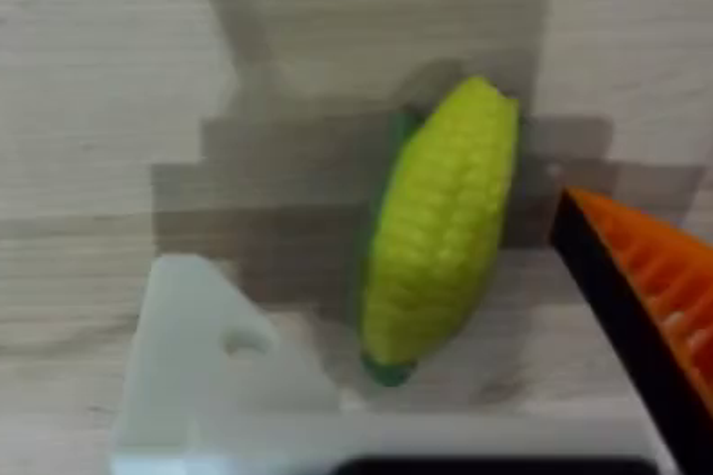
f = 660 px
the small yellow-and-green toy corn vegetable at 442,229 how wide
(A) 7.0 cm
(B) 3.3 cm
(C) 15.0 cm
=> B
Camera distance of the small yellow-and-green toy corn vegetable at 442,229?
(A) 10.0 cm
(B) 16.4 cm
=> B
